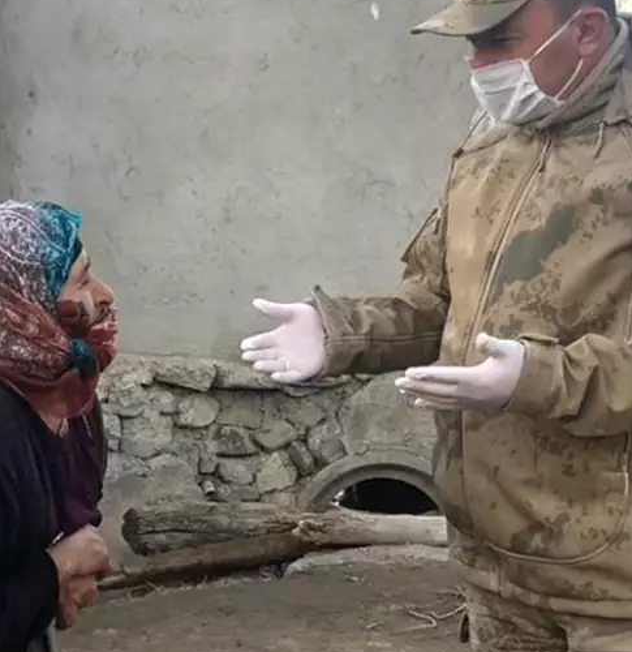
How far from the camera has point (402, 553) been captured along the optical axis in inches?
289

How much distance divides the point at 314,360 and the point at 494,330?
34 cm

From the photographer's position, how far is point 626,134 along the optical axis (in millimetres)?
2803

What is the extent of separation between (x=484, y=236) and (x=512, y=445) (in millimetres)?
376

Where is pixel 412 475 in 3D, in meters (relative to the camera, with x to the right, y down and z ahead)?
(0.45, 0.70, 7.85)

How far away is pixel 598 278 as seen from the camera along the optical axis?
9.14ft

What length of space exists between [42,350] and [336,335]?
0.82 metres

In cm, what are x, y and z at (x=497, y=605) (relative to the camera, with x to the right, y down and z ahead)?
(32, 50, 297)

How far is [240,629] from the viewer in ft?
21.1

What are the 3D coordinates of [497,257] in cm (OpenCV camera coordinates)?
(31, -12, 289)

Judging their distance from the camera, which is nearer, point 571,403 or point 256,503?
point 571,403

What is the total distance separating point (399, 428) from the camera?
25.9 ft

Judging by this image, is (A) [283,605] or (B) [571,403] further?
(A) [283,605]

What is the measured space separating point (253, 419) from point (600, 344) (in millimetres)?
5065

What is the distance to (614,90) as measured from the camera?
2.86 meters

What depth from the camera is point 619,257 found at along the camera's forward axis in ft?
9.12

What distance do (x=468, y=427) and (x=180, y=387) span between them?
4.53 metres

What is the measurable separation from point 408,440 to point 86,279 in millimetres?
5512

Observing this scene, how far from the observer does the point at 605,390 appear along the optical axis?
2589 mm

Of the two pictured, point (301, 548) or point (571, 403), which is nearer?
point (571, 403)

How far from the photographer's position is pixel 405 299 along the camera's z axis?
3193mm
